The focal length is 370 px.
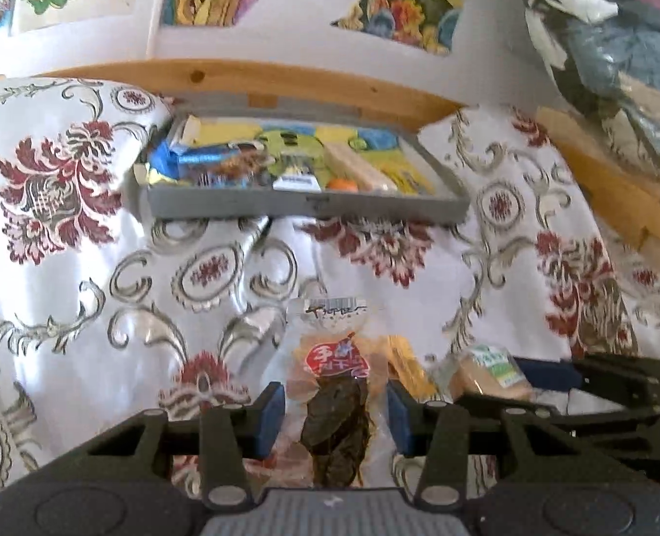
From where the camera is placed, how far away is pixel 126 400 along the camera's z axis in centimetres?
21.2

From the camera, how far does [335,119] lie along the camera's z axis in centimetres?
56.1

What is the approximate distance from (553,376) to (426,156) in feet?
1.292

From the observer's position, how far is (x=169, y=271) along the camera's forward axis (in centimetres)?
30.1

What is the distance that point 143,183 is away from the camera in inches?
12.45

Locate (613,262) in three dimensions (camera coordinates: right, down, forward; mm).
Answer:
(361, -17, 357)

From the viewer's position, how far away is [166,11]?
449 mm

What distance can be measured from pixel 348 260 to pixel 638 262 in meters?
0.399

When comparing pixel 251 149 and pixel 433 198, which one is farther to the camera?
pixel 251 149

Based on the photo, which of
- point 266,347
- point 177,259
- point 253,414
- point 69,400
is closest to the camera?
point 253,414

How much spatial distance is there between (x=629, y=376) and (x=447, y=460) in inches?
6.78

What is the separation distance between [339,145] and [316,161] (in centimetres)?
3.9

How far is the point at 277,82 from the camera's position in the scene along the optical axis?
51.8 centimetres

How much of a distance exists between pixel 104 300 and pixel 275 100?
41.3 centimetres

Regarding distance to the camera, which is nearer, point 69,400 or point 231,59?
point 69,400

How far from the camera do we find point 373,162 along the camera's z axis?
514 mm

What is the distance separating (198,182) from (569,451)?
1.216ft

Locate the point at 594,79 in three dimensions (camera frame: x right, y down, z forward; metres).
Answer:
(0.401, -0.304, 0.389)

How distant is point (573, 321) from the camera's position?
305mm

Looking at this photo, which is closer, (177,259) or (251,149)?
(177,259)

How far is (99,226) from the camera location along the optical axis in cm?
29.8

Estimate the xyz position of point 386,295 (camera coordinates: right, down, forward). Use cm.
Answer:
(5.3, 2.6, 33.6)

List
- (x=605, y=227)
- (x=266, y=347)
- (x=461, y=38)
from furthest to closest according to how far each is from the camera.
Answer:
(x=461, y=38) → (x=605, y=227) → (x=266, y=347)
